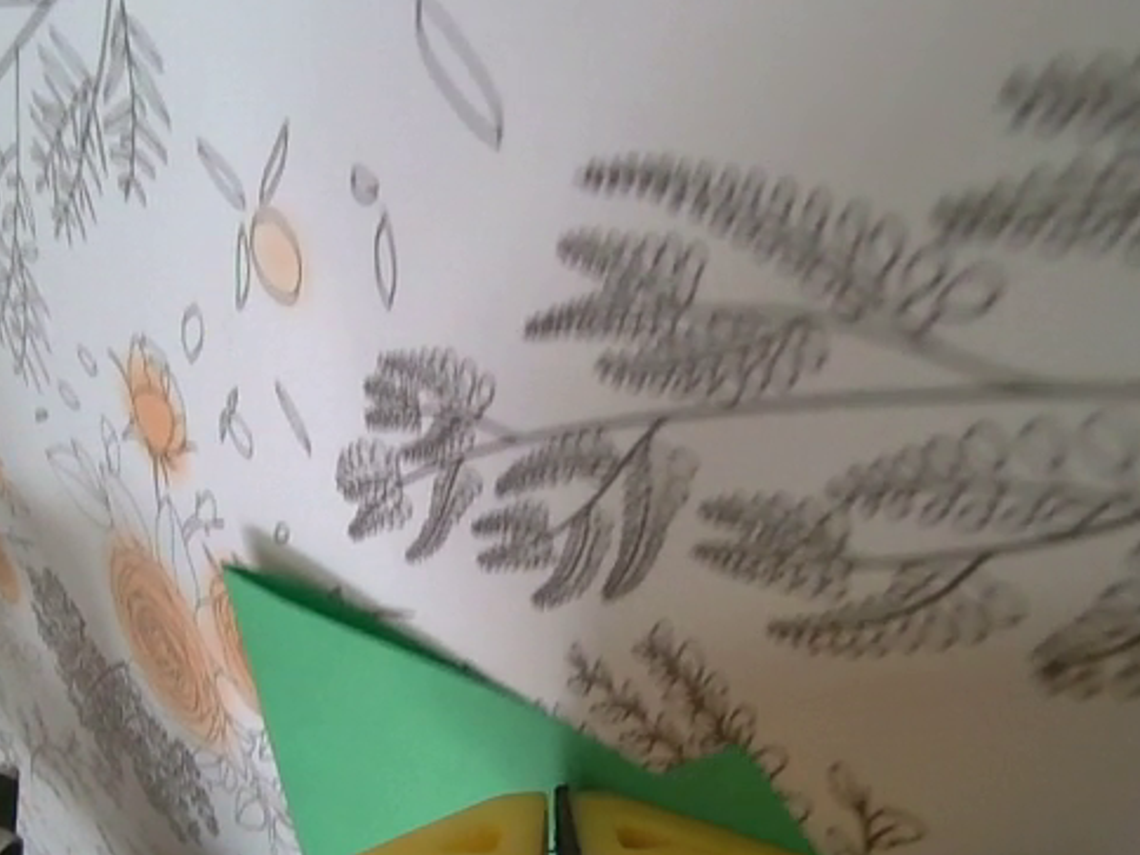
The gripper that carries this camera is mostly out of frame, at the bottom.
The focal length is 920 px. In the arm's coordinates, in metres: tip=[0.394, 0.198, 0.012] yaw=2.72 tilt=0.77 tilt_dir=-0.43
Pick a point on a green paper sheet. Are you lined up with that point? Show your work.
Green paper sheet: pixel (389, 738)
Spot straight below the gripper: (575, 820)
Error right in the image ~ -0.028 m
Error up in the image ~ -0.004 m
Image right, in the arm's axes = (cos(yaw), sin(yaw)) = (cos(2.72), sin(2.72)) = (-0.912, 0.409)
Image up, in the arm's axes = (-sin(yaw), cos(yaw)) = (-0.409, -0.912)
Move = error right * image right + error up * image up = -0.028 * (-0.912, 0.409) + (-0.004) * (-0.409, -0.912) = (0.027, -0.008) m
New position = tip + move = (0.394, 0.198) + (0.027, -0.008) = (0.421, 0.190) m
Distance to move = sqrt(0.027**2 + (-0.008)**2) = 0.028 m
Lined up (within 0.02 m)? 0.028 >= 0.02, so no
